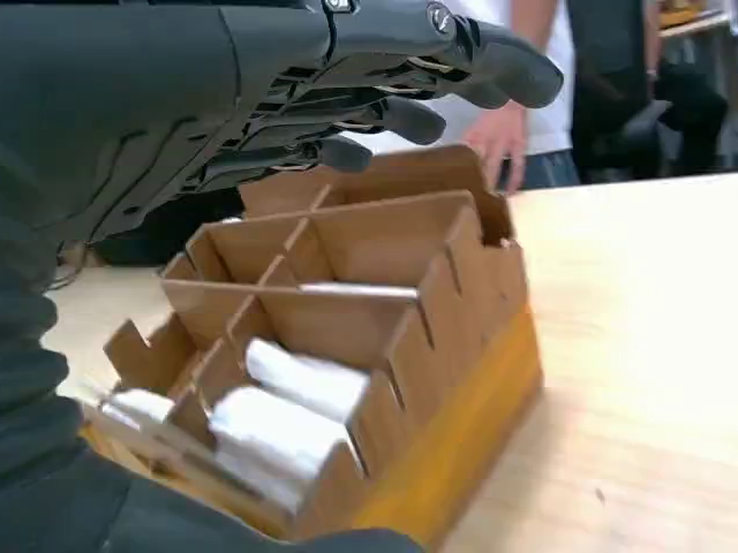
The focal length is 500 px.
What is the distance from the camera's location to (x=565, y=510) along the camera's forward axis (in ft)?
0.622

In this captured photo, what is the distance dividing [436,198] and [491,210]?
0.086 feet

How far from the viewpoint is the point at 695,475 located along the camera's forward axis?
0.181 meters

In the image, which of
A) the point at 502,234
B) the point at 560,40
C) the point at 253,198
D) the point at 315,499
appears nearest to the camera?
the point at 315,499

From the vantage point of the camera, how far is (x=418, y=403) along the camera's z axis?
178 mm

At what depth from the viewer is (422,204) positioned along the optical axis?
22.0 cm

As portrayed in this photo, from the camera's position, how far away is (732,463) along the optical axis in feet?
0.587

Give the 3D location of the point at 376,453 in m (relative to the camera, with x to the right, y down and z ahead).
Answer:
(0.003, 0.059, 0.164)

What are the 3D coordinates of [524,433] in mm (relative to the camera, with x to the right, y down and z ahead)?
(77, 78, 236)

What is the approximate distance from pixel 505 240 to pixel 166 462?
17.3cm

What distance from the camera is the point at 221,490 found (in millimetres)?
179

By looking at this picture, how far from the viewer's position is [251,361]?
240 mm

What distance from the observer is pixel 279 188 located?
31.7cm

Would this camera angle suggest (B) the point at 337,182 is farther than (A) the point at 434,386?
Yes

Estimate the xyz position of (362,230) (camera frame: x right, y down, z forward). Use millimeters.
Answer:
(-2, -23, 251)

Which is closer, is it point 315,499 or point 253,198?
point 315,499

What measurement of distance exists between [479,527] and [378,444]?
0.239 feet

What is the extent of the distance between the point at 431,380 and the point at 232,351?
10.3 centimetres

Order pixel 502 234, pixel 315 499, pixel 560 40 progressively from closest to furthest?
pixel 315 499 → pixel 502 234 → pixel 560 40

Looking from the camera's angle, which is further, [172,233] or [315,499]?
[172,233]

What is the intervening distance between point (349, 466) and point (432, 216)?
11.2 cm

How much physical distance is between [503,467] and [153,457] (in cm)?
15.4

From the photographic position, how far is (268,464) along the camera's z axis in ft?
0.641
